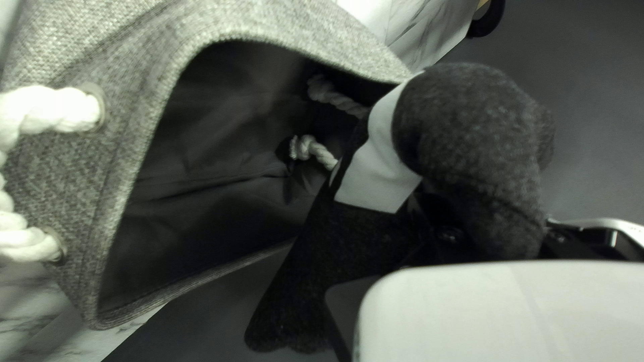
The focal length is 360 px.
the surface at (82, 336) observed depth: 16 inches
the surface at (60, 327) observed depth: 14 inches
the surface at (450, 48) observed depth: 30 inches
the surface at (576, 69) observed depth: 28 inches
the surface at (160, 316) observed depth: 20 inches
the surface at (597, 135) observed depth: 25 inches
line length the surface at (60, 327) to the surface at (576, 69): 37 inches
